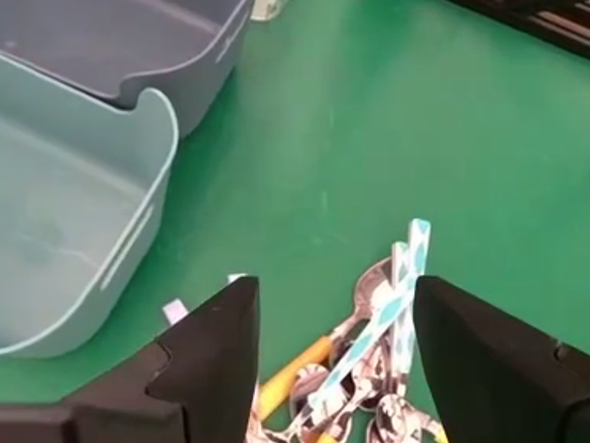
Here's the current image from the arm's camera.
[INFO] pixel (257, 269) distance from viewpoint: 40.1 cm
[INFO] greater camera distance (pixel (301, 37), pixel (359, 255)): pixel (301, 37)
[INFO] estimated depth of pixel (388, 159): 46.6 cm
[INFO] pixel (219, 432) depth estimate: 7.3 cm
[INFO] pixel (176, 30) range from camera: 48.4 cm
[INFO] pixel (250, 227) depth value: 41.6 cm
